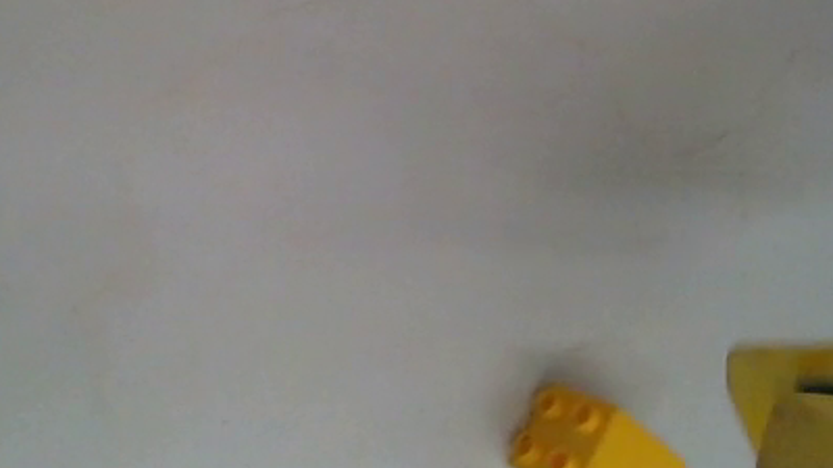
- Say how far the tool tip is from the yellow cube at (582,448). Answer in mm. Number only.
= 183
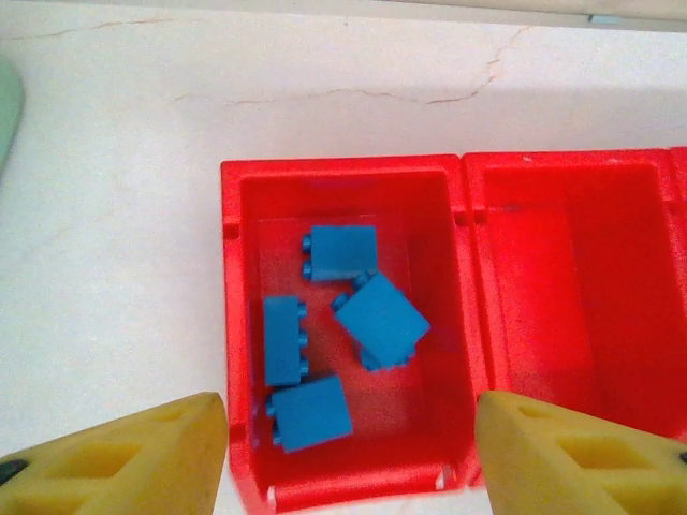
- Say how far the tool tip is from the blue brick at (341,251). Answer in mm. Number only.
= 155
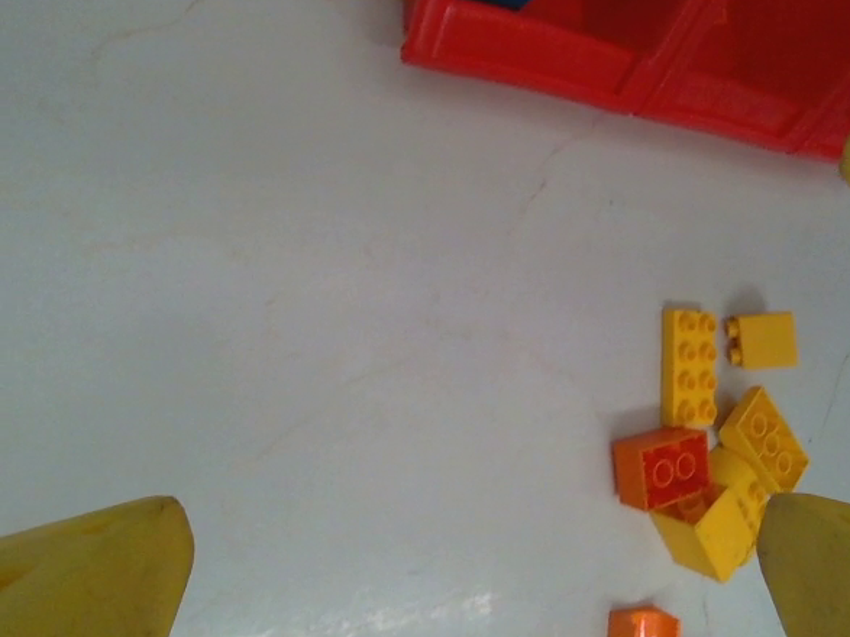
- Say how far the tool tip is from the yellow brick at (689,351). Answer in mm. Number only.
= 249
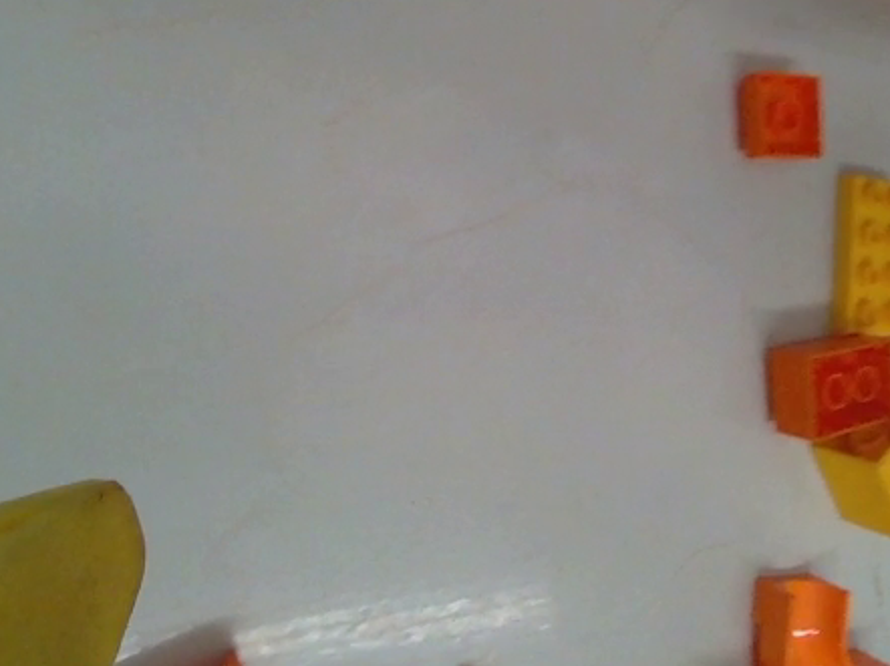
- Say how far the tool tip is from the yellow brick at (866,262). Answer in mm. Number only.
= 261
